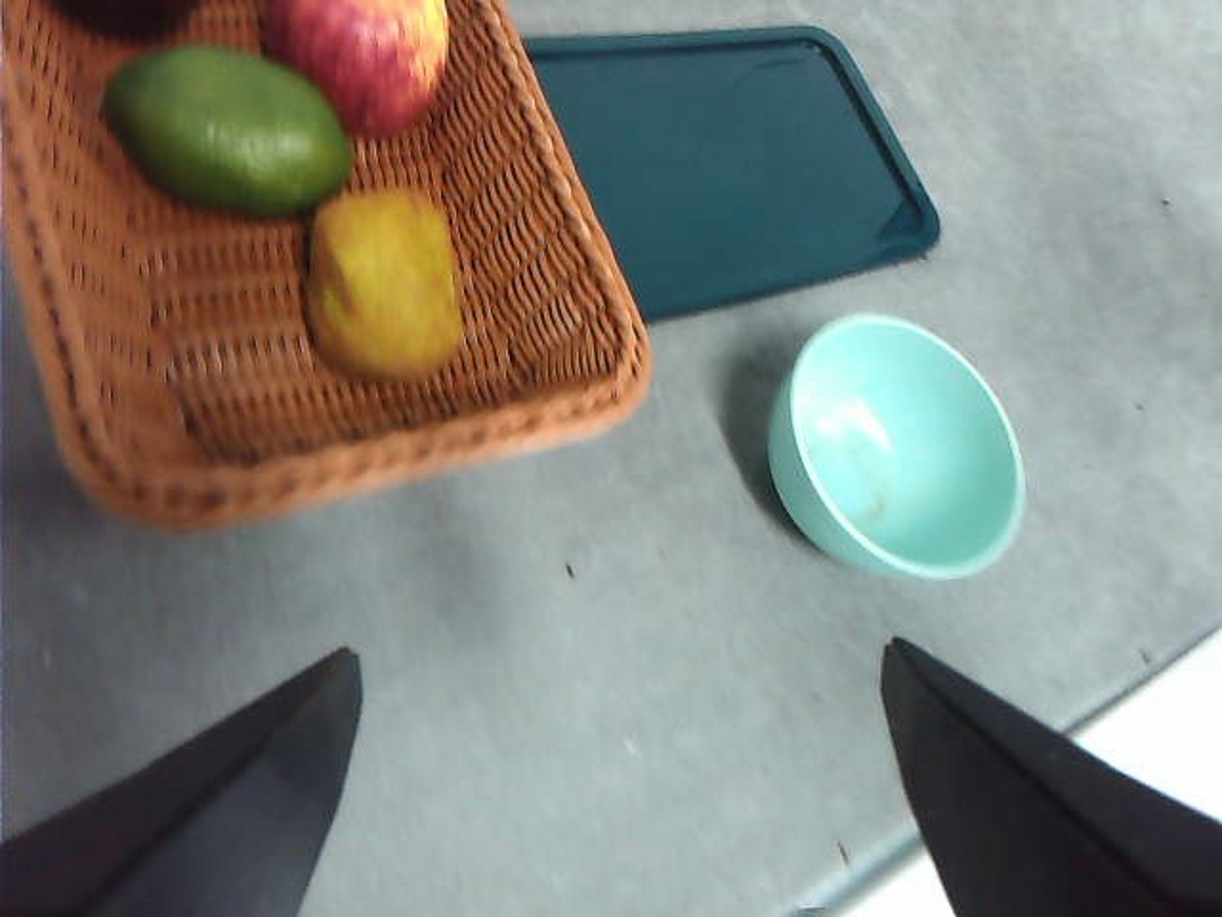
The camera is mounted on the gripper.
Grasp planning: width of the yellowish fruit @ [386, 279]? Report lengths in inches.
~2.1 in
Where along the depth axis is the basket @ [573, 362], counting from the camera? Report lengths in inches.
~13.6 in
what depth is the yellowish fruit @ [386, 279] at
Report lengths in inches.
~12.1 in
